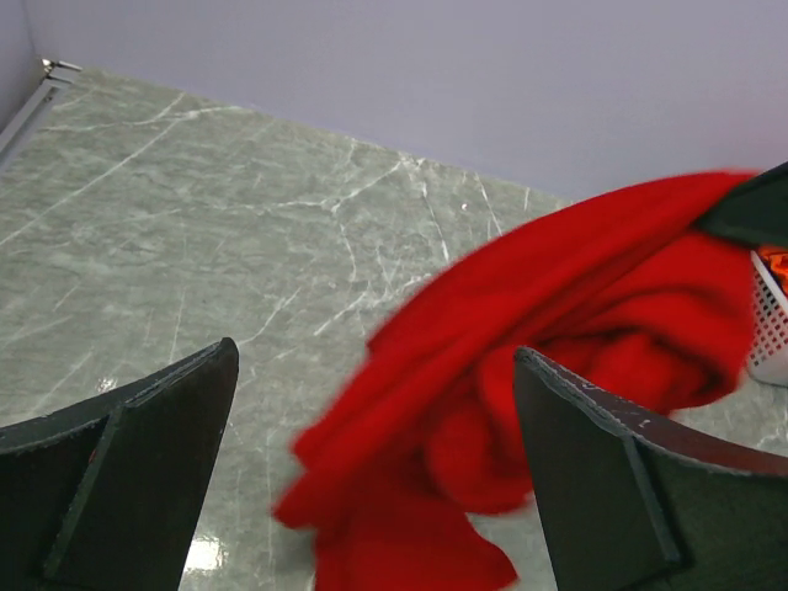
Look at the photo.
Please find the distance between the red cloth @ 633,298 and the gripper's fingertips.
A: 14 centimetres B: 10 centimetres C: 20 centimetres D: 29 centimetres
A

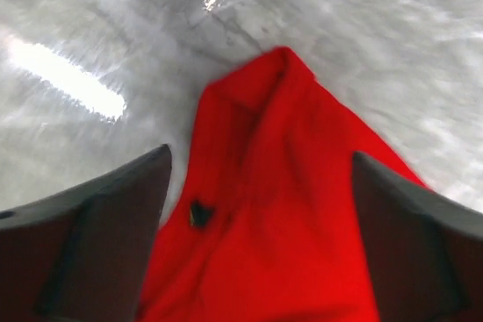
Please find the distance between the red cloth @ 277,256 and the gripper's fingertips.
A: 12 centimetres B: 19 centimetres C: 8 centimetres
A

